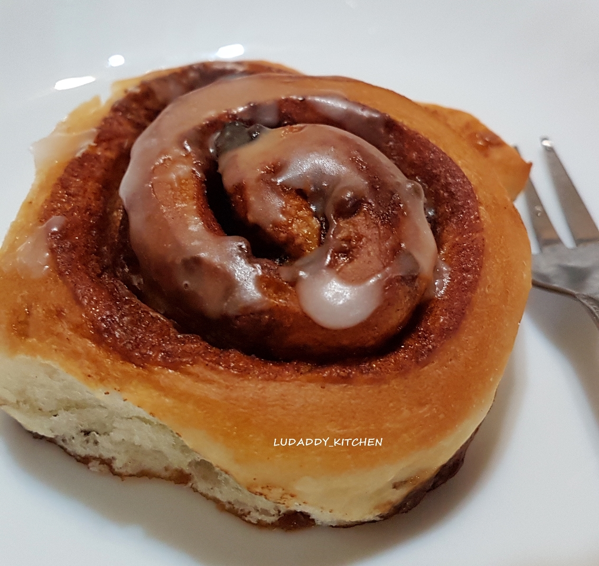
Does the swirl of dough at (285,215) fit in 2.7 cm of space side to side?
no
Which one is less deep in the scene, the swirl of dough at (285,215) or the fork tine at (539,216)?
the swirl of dough
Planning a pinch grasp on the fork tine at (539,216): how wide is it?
0.3 cm
